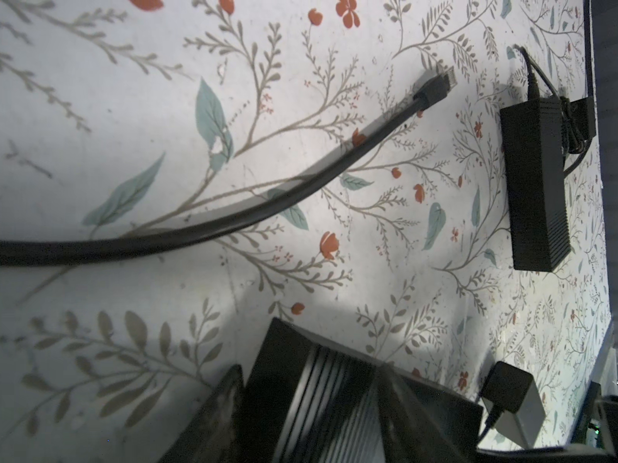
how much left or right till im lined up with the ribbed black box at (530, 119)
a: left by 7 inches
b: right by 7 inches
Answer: b
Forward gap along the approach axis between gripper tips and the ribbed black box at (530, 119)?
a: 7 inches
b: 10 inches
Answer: a
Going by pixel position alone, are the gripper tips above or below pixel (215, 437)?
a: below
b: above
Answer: b
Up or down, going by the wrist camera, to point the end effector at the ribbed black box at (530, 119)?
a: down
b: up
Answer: b
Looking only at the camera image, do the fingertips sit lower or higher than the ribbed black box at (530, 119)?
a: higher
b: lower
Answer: b
